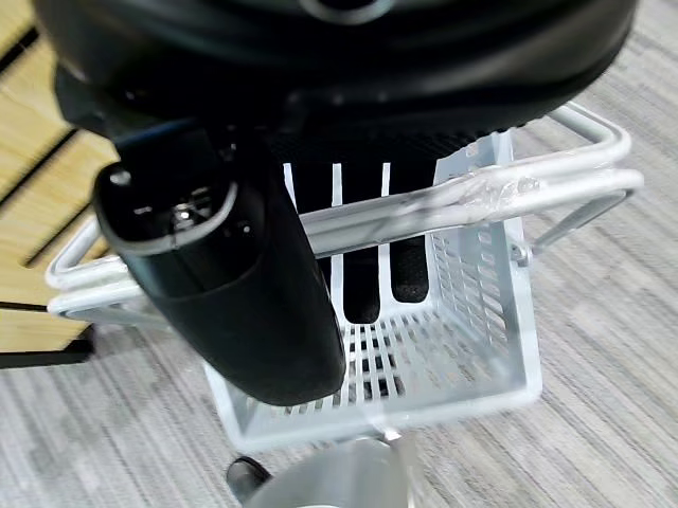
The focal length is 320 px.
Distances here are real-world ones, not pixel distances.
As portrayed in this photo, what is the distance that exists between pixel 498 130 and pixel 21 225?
21.57 inches

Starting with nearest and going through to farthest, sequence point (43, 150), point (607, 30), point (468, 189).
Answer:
1. point (607, 30)
2. point (468, 189)
3. point (43, 150)

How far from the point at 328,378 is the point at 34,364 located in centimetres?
75.7

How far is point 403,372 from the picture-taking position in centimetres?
32.9

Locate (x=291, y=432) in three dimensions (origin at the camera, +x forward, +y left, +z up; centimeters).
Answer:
(27.6, 4.0, -14.6)

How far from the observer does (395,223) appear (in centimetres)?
10.3

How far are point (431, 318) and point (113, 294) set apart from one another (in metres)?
0.337

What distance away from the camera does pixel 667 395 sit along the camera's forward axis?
0.523 metres

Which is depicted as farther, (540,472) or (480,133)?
(540,472)

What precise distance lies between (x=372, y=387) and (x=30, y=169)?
45.8 centimetres

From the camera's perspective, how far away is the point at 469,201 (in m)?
0.108

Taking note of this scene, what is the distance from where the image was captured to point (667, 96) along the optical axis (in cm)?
63.9

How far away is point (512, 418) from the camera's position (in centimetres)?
55.4

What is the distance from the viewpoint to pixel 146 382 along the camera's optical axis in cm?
67.9

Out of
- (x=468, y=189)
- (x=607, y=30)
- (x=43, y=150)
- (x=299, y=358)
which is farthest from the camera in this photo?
(x=43, y=150)

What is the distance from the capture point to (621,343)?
554 millimetres

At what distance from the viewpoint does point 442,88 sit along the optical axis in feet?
0.157

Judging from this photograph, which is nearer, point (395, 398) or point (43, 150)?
point (395, 398)

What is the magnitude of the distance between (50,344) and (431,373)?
668 millimetres

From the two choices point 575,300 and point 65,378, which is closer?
point 575,300

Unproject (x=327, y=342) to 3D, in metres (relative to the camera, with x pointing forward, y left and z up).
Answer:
(0.077, 0.002, -0.019)

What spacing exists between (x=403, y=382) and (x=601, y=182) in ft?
0.821

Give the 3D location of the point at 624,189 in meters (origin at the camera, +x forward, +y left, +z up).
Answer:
(0.115, -0.104, 0.027)
